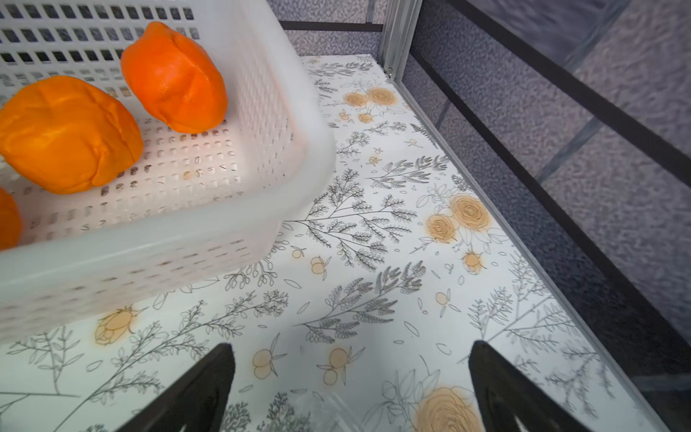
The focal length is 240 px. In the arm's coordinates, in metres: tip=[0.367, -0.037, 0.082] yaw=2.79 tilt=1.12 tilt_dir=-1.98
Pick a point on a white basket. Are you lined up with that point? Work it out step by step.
White basket: pixel (193, 197)
Going straight down, the gripper lands at: (335, 377)
Error right in the image: about -0.126 m
Error up in the image: about 0.116 m
Image right, in the arm's axes = (cos(yaw), sin(yaw)) = (cos(2.79), sin(2.79)) = (-0.939, 0.344)
Image up, in the arm's axes = (-sin(yaw), cos(yaw)) = (-0.344, -0.939)
Move = error right * image right + error up * image up = -0.126 * (-0.939, 0.344) + 0.116 * (-0.344, -0.939) = (0.078, -0.152) m
Target = tip + move = (0.367, -0.037) + (0.078, -0.152) = (0.445, -0.189) m
Length of the move = sqrt(0.078^2 + (-0.152)^2) = 0.171 m
Lined up (within 0.02 m)? 0.171 >= 0.02, so no
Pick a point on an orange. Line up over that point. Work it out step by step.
Orange: pixel (174, 78)
Going straight down, the gripper lands at: (335, 377)
Error right in the image: about -0.142 m
Error up in the image: about 0.178 m
Image right, in the arm's axes = (cos(yaw), sin(yaw)) = (cos(2.79), sin(2.79)) = (-0.939, 0.344)
Image up, in the arm's axes = (-sin(yaw), cos(yaw)) = (-0.344, -0.939)
Move = error right * image right + error up * image up = -0.142 * (-0.939, 0.344) + 0.178 * (-0.344, -0.939) = (0.072, -0.216) m
Target = tip + move = (0.367, -0.037) + (0.072, -0.216) = (0.439, -0.253) m
Length of the move = sqrt(0.072^2 + (-0.216)^2) = 0.228 m
Lined up already (within 0.02 m)? 0.228 >= 0.02, so no
